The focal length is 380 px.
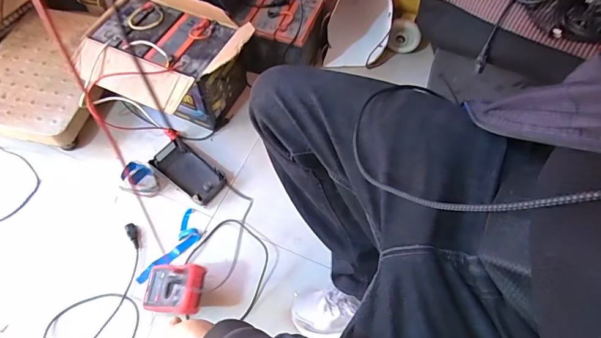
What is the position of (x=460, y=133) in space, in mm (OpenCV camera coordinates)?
(188, -42, 446)

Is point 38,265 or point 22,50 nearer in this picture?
point 38,265

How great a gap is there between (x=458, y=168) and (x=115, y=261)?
75.4 cm

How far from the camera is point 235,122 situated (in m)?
1.01

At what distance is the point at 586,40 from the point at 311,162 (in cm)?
59.0

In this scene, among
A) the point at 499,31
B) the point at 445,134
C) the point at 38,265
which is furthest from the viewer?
the point at 38,265

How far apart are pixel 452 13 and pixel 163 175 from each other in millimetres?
759

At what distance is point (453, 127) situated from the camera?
1.479 ft

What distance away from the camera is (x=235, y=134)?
1.00 m

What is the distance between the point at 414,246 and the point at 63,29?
3.595 feet

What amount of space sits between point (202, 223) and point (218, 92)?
326 mm

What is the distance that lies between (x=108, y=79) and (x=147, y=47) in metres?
0.12

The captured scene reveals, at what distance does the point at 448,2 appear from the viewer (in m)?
0.82

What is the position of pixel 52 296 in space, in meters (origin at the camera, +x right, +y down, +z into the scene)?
(-0.537, 0.277, 0.822)

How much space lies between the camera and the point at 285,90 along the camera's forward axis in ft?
1.71

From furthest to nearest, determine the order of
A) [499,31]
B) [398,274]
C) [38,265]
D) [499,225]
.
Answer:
[38,265], [499,31], [398,274], [499,225]

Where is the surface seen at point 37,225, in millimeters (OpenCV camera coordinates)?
(-620, 133, 890)

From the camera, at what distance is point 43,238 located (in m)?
0.88

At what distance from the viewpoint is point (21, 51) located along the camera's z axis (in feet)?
3.31

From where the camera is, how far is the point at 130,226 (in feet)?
2.88

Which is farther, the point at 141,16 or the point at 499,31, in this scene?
the point at 141,16

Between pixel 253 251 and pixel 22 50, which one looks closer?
pixel 253 251

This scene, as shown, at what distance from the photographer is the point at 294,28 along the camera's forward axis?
0.98 m
